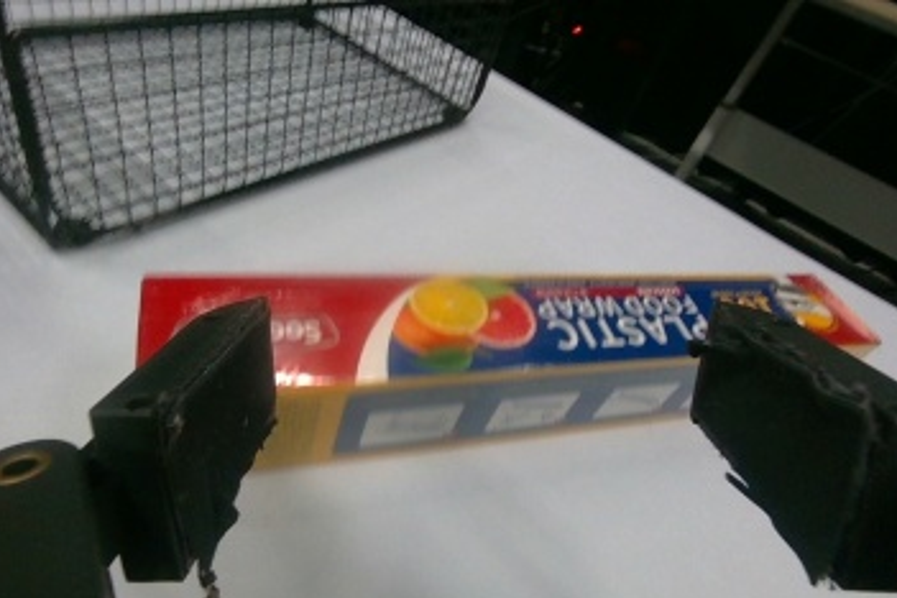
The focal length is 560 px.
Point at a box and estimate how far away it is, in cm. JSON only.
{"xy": [428, 361], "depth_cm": 19.2}
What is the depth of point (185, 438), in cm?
6.6
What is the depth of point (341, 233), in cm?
31.4
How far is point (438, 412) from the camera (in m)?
0.205
